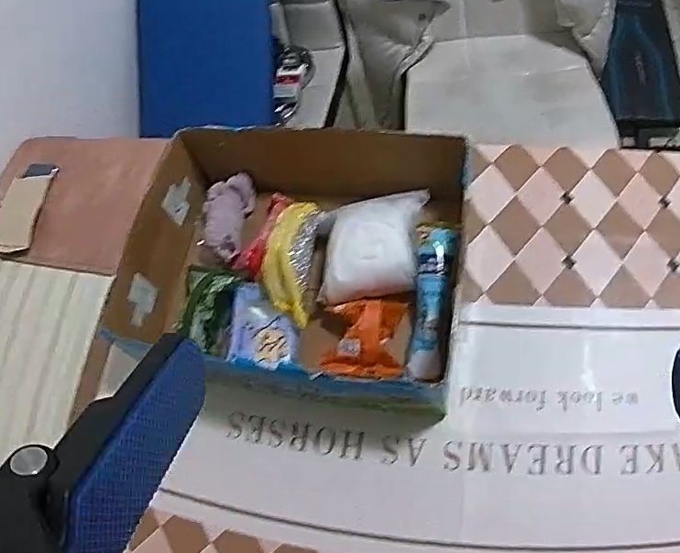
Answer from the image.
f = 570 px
By my estimate, the spot at pixel (644, 161) is 620 millimeters from the camera.
Ranking the spot at pixel (294, 542) and the spot at pixel (363, 37) by depth, the farther comes out as the spot at pixel (363, 37).
The spot at pixel (363, 37) and the spot at pixel (418, 403) are 963 millimeters apart.
The camera is separated from the spot at pixel (201, 198) by 705 millimeters.
Between the spot at pixel (418, 403) and the spot at pixel (394, 96), the lens is nearest to the spot at pixel (418, 403).
